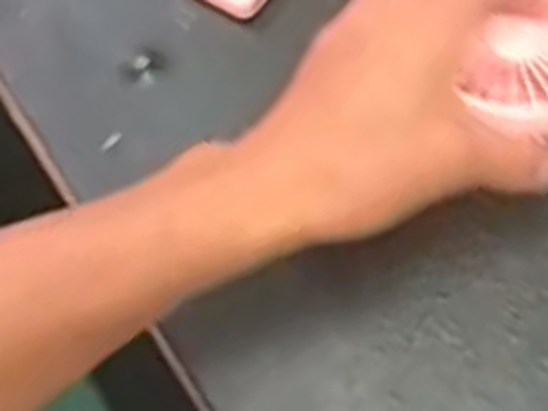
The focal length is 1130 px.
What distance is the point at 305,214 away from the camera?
423mm

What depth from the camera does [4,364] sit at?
1.354ft

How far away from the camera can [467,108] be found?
43.2 cm

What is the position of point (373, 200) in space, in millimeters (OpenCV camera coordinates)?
(38, -2, 430)

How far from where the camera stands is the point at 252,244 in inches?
16.54

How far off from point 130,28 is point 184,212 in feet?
0.540

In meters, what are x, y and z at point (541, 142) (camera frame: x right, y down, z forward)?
(0.109, -0.025, 0.451)

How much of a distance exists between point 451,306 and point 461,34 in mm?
120

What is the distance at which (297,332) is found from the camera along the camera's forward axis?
1.581 ft

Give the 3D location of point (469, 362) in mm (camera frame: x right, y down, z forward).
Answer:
(82, 66, 473)

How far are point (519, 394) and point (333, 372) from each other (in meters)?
0.077

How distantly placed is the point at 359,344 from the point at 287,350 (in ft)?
0.097

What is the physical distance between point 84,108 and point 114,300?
0.478 feet

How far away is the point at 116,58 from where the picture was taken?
1.802ft

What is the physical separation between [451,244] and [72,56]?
20.0 centimetres

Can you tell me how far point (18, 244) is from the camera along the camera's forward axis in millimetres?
418

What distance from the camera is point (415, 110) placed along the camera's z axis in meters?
0.423

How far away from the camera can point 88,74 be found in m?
0.545
